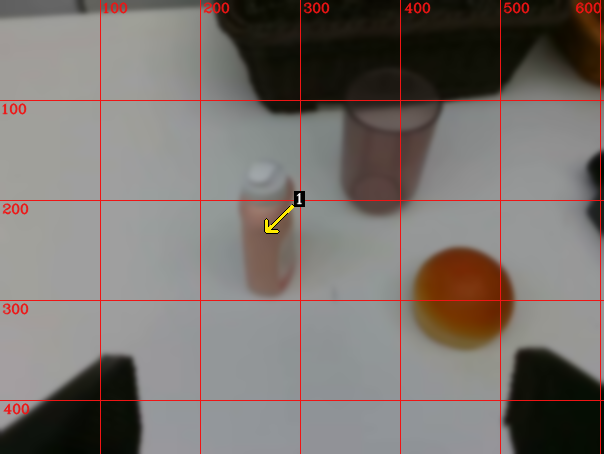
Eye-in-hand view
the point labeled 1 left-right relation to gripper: left
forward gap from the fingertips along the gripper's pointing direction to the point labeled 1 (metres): 0.221
